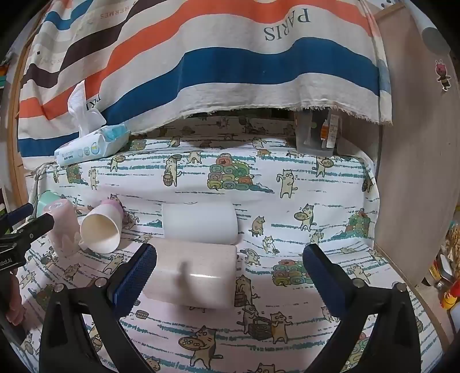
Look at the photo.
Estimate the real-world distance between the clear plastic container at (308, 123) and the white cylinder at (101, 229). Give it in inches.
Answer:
Roughly 17.2in.
